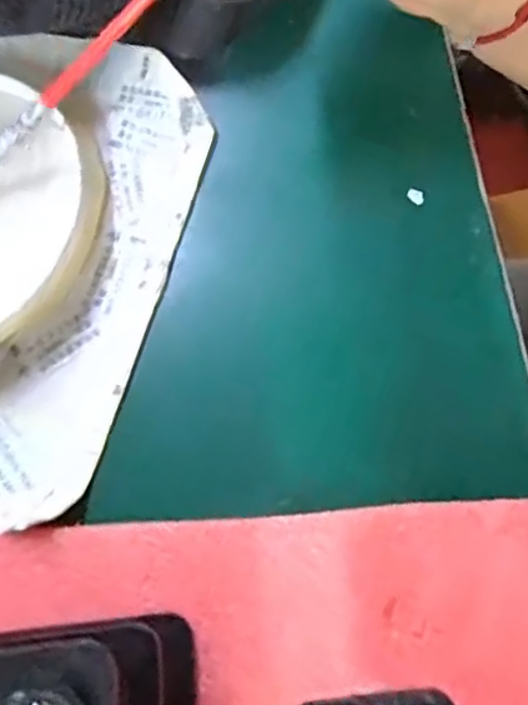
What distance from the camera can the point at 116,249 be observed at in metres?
0.28

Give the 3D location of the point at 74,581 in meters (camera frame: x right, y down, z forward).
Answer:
(-0.057, 0.068, 0.238)

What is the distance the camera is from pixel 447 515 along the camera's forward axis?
22.7 centimetres

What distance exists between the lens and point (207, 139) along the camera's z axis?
0.28 m

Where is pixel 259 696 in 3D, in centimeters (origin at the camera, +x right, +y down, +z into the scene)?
(0.0, 9.9, 22.7)

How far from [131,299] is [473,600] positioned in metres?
0.15

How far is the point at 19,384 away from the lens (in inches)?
10.65

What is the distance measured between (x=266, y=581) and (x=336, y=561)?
2.3cm

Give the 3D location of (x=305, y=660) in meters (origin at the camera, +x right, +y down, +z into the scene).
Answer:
(0.014, 0.090, 0.227)

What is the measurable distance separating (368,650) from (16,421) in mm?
142

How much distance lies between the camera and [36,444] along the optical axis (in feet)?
0.86

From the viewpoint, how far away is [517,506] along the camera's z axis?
0.23 meters

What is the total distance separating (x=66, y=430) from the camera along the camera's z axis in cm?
26.2

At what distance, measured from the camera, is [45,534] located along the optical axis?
24.5 cm

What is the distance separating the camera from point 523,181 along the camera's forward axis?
28.83 inches

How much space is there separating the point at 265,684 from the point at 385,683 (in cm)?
3.6
